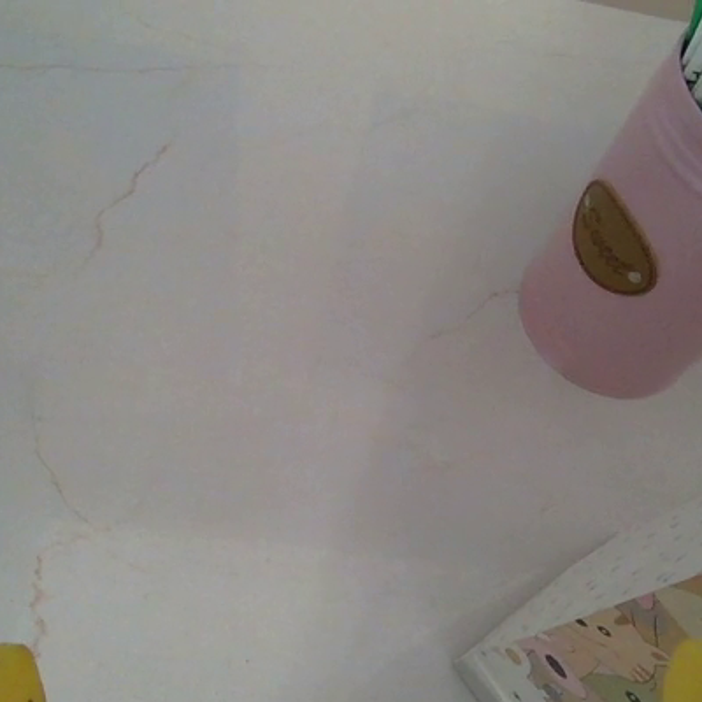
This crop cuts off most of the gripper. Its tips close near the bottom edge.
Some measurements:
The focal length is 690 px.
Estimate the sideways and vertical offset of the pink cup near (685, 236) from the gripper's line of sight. Right: 13.4 cm; up: 2.0 cm.
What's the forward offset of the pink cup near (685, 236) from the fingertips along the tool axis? 21.0 cm.
